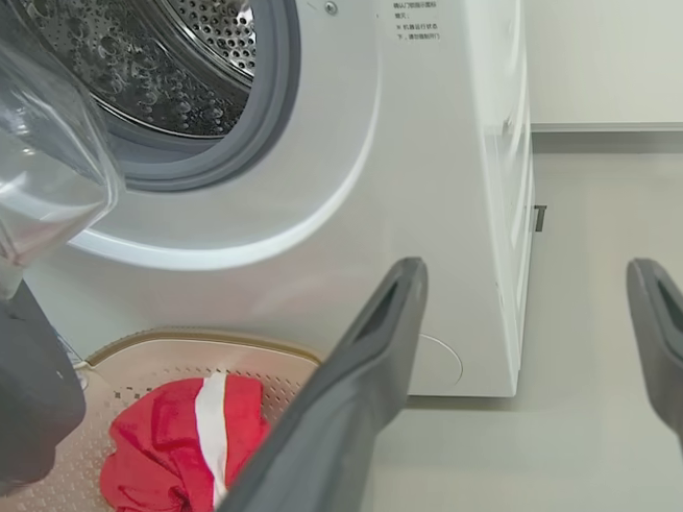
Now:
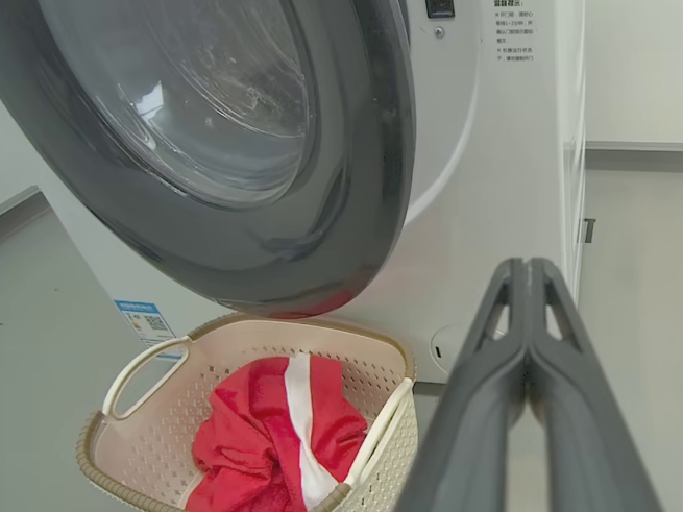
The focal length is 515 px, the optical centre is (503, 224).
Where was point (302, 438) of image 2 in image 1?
[215, 471]
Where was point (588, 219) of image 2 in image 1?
[538, 206]
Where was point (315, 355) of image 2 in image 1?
[233, 374]
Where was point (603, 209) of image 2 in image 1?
[554, 195]
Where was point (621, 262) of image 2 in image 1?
[573, 251]
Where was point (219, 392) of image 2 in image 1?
[118, 425]
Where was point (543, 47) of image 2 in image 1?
[451, 22]
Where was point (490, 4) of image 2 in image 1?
out of view
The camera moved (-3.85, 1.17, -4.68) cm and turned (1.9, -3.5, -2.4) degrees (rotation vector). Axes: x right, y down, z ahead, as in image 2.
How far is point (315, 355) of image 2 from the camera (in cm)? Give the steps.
Match in image 1: (233, 374)
Lens distortion: small
With the camera's turn undone = (233, 374) rotated by (-1.9, 3.5, 2.4) degrees = (263, 377)
Shift in x = 263 - 315 = -52 px
Pixels from centre = 263 - 503 = -240 px
Depth = (focal length * move right - pixels from centre * move ahead) / shift = (515 * (-3.85) - (-240) * (-4.68)) / (-52) = (-1982.75 - 1123.2) / (-52) = -3105.95 / (-52) = 59.7 cm
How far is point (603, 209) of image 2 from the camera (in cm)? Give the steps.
Match in image 1: (554, 195)
Lens distortion: small
With the camera's turn undone = (554, 195) rotated by (-1.9, 3.5, 2.4) degrees = (587, 215)
Shift in x = 587 - 603 = -16 px
Pixels from centre = 587 - 503 = 84 px
Depth = (focal length * move right - pixels from centre * move ahead) / shift = (515 * (-3.85) - 84 * (-4.68)) / (-16) = (-1982.75 - (-393.12)) / (-16) = -1589.63 / (-16) = 99.4 cm
